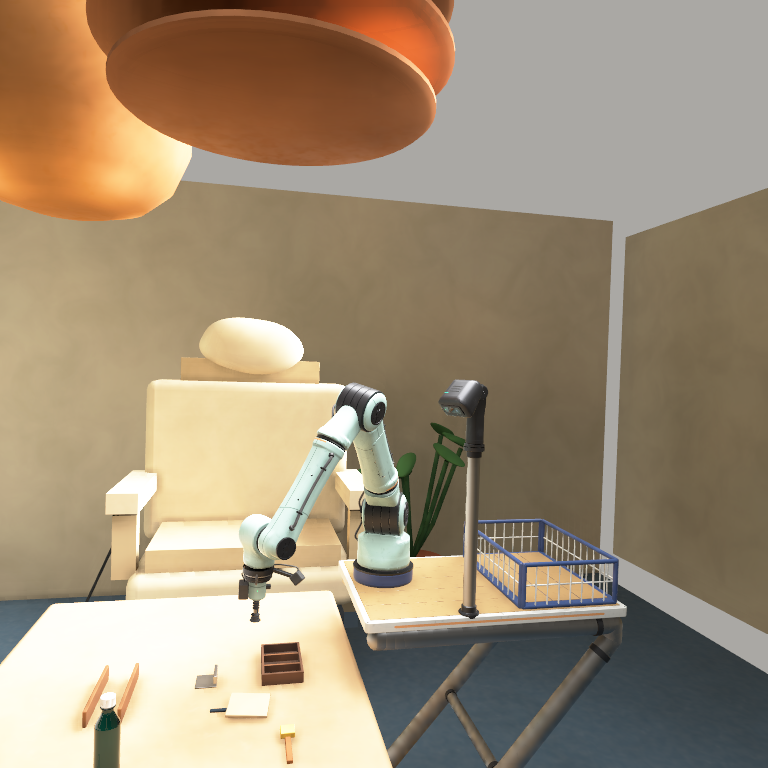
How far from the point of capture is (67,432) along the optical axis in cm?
390.2

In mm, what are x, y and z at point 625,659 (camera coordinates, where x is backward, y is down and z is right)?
(-3310, 1532, 1343)

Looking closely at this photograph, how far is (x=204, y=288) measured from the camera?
4059 millimetres

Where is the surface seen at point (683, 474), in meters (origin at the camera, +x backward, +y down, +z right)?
(-4.453, 0.677, 2.241)

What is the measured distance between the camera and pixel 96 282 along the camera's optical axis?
3913 millimetres

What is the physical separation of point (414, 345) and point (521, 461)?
123.3 centimetres

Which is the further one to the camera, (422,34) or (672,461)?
(672,461)

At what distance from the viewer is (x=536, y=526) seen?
4.64m

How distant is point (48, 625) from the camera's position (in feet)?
5.63

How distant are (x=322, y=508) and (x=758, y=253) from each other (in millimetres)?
3199

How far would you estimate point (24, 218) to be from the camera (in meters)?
3.81

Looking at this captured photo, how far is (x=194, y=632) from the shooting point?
170.0 cm

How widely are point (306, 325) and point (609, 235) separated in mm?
2496

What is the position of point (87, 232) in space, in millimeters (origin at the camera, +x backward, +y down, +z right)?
(-3893, -991, -1940)

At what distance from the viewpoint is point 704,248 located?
4303 mm

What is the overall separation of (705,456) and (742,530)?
56.1 cm

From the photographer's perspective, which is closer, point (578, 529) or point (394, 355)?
point (394, 355)

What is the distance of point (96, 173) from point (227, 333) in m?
1.47

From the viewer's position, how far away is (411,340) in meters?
4.38

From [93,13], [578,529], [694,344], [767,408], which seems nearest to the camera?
[93,13]

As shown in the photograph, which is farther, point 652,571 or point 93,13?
point 652,571

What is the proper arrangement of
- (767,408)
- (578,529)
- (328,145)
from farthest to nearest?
(578,529)
(767,408)
(328,145)

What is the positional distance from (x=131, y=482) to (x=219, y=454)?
1.512 feet
